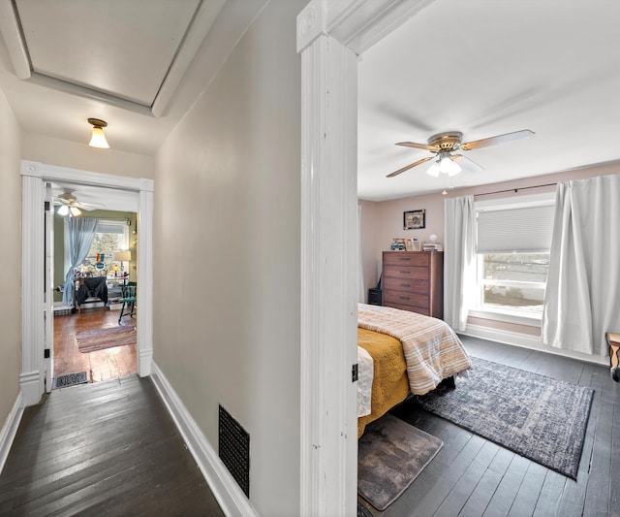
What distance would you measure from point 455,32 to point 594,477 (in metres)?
2.62

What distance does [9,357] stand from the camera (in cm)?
201

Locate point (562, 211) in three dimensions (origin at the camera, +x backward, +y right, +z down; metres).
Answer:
(-3.57, 3.22, -0.59)

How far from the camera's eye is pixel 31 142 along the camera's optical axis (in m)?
2.38

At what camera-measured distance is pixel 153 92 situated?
1812mm

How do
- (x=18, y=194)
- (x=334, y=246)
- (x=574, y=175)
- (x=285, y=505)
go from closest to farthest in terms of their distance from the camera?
(x=334, y=246)
(x=285, y=505)
(x=18, y=194)
(x=574, y=175)

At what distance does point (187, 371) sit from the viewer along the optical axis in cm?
201

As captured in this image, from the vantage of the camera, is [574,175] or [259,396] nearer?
[259,396]

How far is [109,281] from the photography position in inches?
269

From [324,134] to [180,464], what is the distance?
6.69 feet

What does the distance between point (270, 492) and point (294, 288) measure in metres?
0.84

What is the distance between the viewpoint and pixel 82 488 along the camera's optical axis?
1.55 meters

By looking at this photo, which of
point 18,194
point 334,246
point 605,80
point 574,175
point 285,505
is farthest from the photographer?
point 574,175

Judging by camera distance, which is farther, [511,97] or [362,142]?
[362,142]

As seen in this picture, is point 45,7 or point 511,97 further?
point 511,97

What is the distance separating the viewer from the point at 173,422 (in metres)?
2.12

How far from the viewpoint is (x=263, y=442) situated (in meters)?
1.16

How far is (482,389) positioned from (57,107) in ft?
13.8

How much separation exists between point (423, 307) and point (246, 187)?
4014 mm

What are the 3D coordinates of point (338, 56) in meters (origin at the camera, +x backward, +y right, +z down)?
(-0.87, 0.09, -0.63)

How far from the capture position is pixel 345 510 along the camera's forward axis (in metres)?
0.91

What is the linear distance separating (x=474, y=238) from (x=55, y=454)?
17.3ft

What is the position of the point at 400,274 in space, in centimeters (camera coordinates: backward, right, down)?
(-480, 155, 27)
